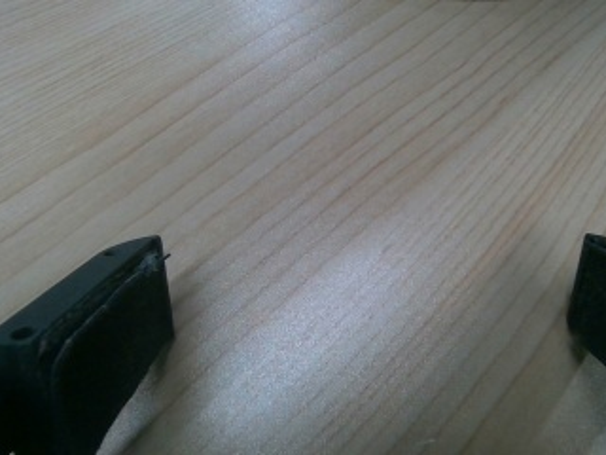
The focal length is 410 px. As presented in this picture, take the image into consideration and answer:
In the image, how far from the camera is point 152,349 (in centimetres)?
8.3

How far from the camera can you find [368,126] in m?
0.13

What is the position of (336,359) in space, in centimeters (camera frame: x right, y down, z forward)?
(0.8, 3.1, 9.6)

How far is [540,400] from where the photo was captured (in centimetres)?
8.8

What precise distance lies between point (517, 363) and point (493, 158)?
6.0 centimetres

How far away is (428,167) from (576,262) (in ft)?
0.15

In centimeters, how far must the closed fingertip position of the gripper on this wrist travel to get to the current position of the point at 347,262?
0.7

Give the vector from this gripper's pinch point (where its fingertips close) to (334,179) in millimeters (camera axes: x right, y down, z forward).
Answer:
(-7, -20, 7)

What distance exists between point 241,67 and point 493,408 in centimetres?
12.5

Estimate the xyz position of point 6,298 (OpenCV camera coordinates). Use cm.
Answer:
(-7.6, 1.8, 10.9)

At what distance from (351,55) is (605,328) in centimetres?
11.2

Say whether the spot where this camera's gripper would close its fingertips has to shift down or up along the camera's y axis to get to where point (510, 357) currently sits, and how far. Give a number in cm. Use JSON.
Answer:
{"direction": "down", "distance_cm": 2.4}

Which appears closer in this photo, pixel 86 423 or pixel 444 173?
pixel 86 423

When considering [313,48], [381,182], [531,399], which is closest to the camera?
[531,399]

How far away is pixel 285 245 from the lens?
0.11 meters

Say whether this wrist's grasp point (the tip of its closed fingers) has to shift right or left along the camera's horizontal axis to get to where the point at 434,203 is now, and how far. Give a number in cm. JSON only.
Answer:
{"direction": "right", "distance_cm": 2.1}

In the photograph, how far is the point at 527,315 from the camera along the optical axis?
0.318 ft

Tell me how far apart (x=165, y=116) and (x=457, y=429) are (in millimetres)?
119

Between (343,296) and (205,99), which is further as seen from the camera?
(205,99)

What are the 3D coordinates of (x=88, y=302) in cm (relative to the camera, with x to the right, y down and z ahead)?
(-3.3, 1.1, 6.4)

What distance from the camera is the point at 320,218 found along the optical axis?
11.3 cm

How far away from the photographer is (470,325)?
0.10 metres

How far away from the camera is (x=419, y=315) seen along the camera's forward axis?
100mm

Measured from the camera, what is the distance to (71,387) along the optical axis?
0.06 m

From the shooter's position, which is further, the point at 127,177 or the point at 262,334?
the point at 127,177

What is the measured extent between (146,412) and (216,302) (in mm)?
29

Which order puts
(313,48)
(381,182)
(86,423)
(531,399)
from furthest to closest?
1. (313,48)
2. (381,182)
3. (531,399)
4. (86,423)
